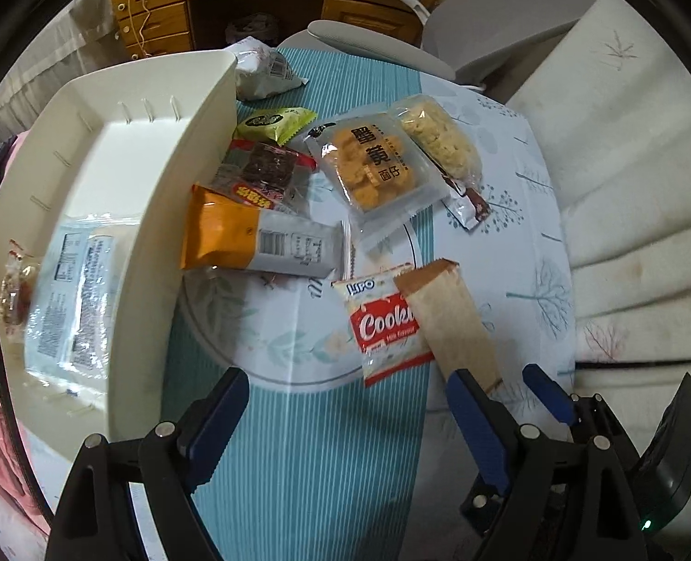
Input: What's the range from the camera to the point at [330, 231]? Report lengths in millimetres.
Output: 211 mm.
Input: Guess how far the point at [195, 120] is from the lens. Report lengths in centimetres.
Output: 14.3 cm.
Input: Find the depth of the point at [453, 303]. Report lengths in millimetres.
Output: 217 mm.
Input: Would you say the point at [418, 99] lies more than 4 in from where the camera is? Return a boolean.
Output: True
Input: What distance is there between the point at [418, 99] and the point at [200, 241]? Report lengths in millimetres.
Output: 233 mm.
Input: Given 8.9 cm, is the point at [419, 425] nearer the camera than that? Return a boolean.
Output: False
